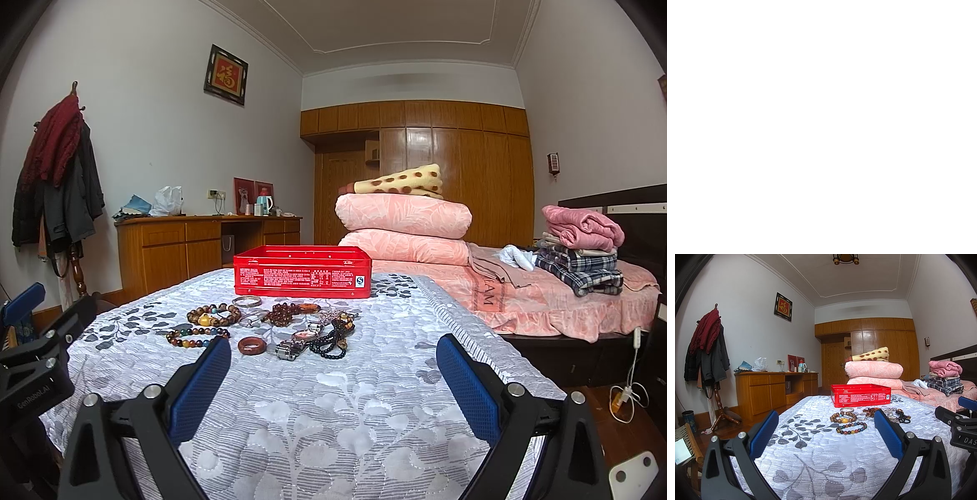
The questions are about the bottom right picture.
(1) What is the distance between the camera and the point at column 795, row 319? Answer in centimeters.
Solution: 297.9 cm or so.
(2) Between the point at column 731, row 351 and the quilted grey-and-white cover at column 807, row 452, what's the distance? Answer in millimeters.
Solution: They're about 1977 mm apart.
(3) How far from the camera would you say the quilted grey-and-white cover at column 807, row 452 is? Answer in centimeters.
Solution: The camera is 15.8 cm from the quilted grey-and-white cover at column 807, row 452.
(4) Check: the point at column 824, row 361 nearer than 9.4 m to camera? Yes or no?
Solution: yes
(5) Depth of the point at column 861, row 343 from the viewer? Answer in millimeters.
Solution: It's about 3580 mm away.
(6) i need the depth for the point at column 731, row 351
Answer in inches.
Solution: About 52.8 in.
